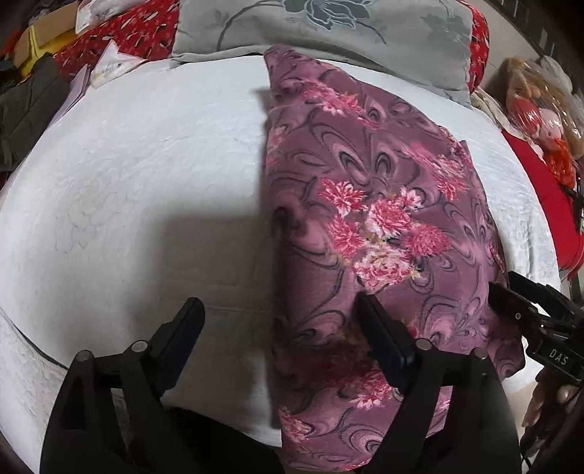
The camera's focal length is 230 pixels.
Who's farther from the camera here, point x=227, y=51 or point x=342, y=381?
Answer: point x=227, y=51
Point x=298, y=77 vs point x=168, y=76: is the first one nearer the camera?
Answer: Yes.
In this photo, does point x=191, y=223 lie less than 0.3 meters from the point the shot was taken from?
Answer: Yes.
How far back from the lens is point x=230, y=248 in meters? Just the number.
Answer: 0.139
